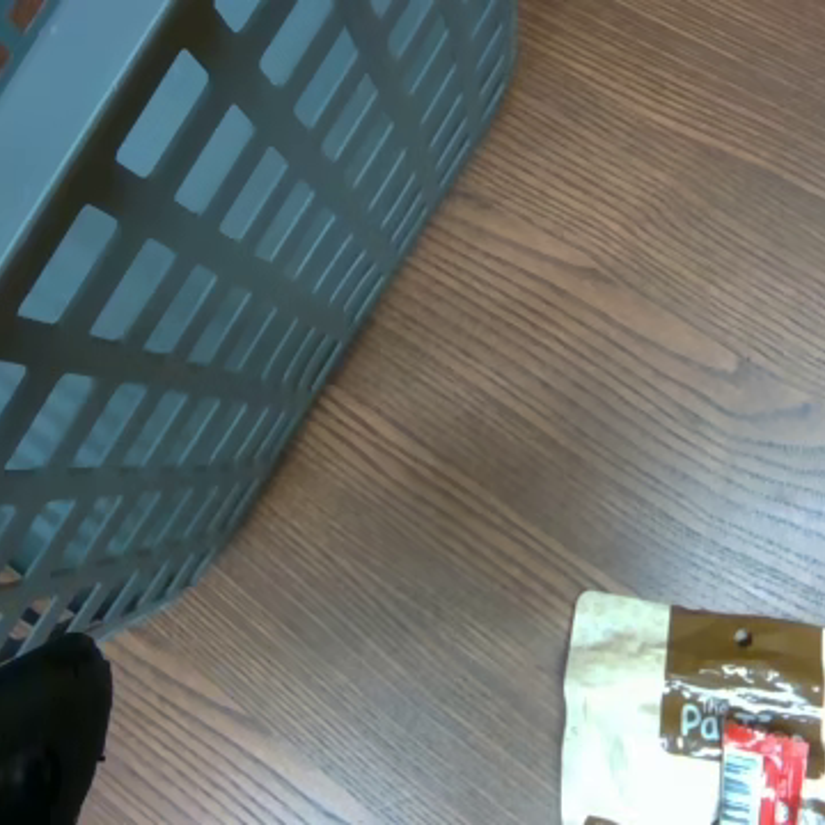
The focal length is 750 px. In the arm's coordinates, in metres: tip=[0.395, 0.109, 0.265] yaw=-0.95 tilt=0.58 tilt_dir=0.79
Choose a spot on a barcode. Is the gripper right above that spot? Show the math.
Barcode: pixel (743, 775)
Where the gripper would land: (551, 547)
Offset right in the image ≈ 0.082 m
Offset up in the image ≈ -0.092 m
Image right, in the arm's axes = (cos(yaw), sin(yaw)) = (cos(-0.95), sin(-0.95)) = (0.582, -0.813)
Image up, in the arm's axes = (-sin(yaw), cos(yaw)) = (0.813, 0.582)
Move = offset right × image right + offset up × image up = 0.082 × (0.582, -0.813) + (-0.092) × (0.813, 0.582) = (-0.027, -0.120) m
Goal = tip + move = (0.395, 0.109) + (-0.027, -0.120) = (0.368, -0.011) m
Distance to move = √((-0.027)² + (-0.120)²) = 0.123 m
Lined up (within 0.02 m)? 0.123 ≥ 0.02, so no
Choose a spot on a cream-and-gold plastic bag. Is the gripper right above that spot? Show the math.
Cream-and-gold plastic bag: pixel (677, 668)
Where the gripper would land: (551, 547)
Offset right in the image ≈ 0.057 m
Offset up in the image ≈ -0.052 m
Image right, in the arm's axes = (cos(yaw), sin(yaw)) = (cos(-0.95), sin(-0.95)) = (0.582, -0.813)
Image up, in the arm's axes = (-sin(yaw), cos(yaw)) = (0.813, 0.582)
Move = offset right × image right + offset up × image up = 0.057 × (0.582, -0.813) + (-0.052) × (0.813, 0.582) = (-0.009, -0.077) m
Goal = tip + move = (0.395, 0.109) + (-0.009, -0.077) = (0.386, 0.032) m
Distance to move = √((-0.009)² + (-0.077)²) = 0.078 m
Lined up (within 0.02 m)? 0.078 ≥ 0.02, so no
